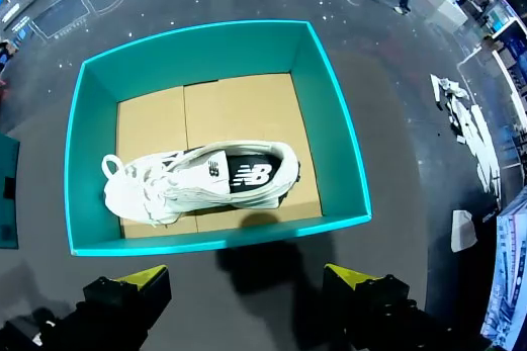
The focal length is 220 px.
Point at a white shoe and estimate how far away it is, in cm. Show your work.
Pixel: (201, 178)
Edges: (198, 148), (205, 209)
Size in the image = √((205 − 198)² + (209 − 148)²) = 61 px
Actual size ≈ 7.5 cm
Distance from the camera = focal length × actual size / size in the image = 220 × 7.5 / 61 = 27.0 cm
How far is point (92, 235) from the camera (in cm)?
24.4
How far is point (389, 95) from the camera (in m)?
0.396
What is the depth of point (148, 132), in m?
0.351
